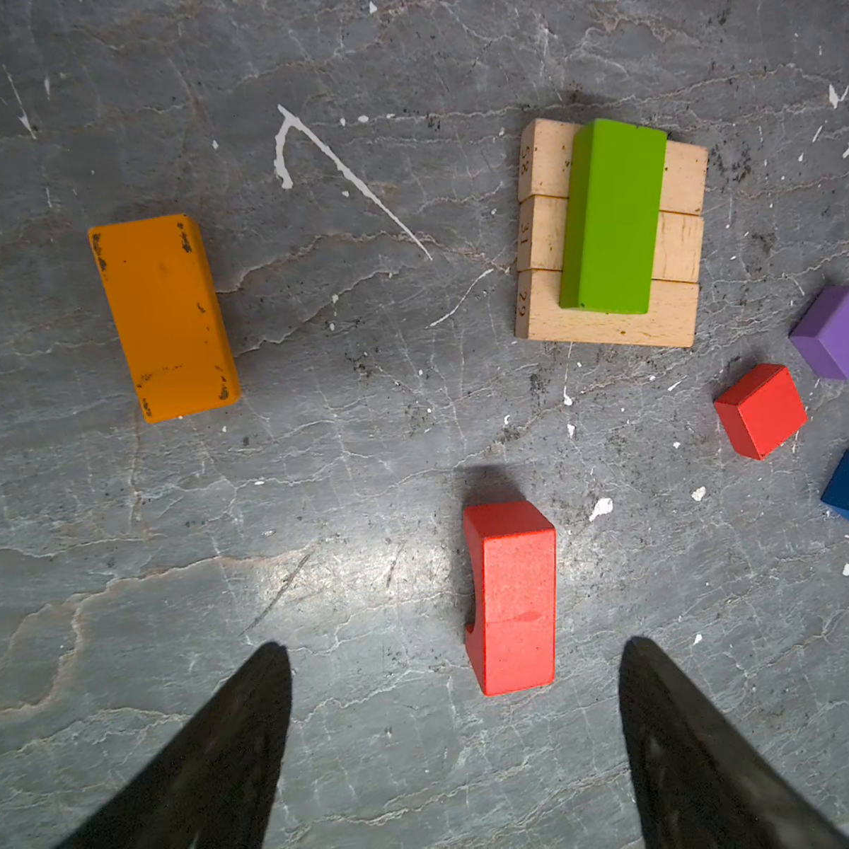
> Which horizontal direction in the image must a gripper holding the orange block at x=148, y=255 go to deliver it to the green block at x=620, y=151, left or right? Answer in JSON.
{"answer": "right"}
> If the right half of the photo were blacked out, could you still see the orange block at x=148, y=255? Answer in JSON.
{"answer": "yes"}
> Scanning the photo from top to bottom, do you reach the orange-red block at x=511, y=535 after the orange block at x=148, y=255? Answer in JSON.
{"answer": "yes"}
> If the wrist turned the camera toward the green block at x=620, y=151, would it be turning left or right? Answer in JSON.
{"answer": "right"}
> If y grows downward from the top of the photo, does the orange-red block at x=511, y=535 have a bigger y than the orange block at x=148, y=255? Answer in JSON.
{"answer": "yes"}
